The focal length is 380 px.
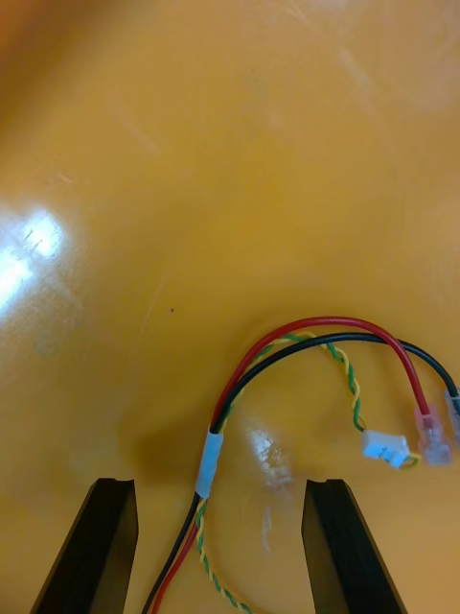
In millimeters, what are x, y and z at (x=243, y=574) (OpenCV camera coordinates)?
(8, 92, 129)

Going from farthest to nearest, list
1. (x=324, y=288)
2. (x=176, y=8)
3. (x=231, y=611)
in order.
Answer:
1. (x=231, y=611)
2. (x=324, y=288)
3. (x=176, y=8)

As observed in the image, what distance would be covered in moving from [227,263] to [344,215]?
0.027 m

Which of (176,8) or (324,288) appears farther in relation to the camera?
(324,288)

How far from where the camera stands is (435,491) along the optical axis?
0.112 meters

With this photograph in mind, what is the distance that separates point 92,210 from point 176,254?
0.066 ft

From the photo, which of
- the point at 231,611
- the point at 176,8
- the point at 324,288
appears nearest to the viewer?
the point at 176,8

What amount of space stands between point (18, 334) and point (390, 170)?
0.304 ft

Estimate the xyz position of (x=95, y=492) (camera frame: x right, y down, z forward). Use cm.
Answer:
(-3.2, 4.7, 9.4)

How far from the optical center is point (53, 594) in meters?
0.069

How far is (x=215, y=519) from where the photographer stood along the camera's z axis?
11.8 centimetres

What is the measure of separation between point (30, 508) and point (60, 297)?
2.96 inches

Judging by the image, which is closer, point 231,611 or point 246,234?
point 246,234

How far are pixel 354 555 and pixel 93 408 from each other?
0.232ft

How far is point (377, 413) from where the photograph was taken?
0.101 meters

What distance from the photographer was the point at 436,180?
0.253ft

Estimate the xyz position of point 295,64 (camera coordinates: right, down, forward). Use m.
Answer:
(0.014, -0.045, 0.069)

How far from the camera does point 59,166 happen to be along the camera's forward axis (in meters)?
0.077

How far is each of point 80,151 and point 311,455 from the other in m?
0.097

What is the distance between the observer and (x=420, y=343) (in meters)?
0.092

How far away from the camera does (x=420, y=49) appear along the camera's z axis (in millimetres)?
68

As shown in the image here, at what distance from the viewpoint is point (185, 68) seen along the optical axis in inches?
2.75
